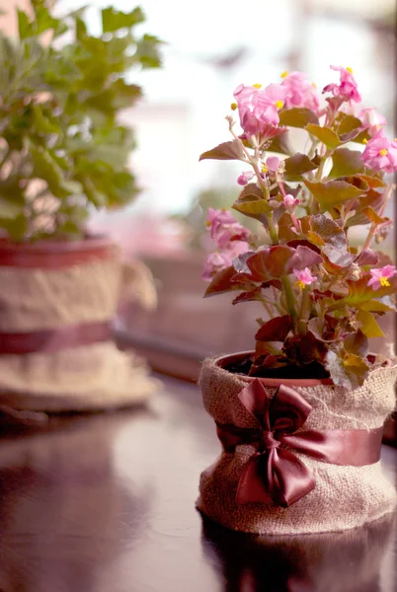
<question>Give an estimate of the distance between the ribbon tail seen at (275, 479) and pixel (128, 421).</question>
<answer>around 13.0 inches</answer>
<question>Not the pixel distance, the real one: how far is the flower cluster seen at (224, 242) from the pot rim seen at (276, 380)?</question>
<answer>around 4.5 inches</answer>
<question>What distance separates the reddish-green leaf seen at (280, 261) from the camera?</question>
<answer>around 29.5 inches</answer>
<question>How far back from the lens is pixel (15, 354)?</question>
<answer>around 42.2 inches</answer>
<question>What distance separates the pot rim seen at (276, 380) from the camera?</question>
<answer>around 30.3 inches</answer>
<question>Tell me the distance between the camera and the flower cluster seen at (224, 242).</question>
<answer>around 32.6 inches</answer>
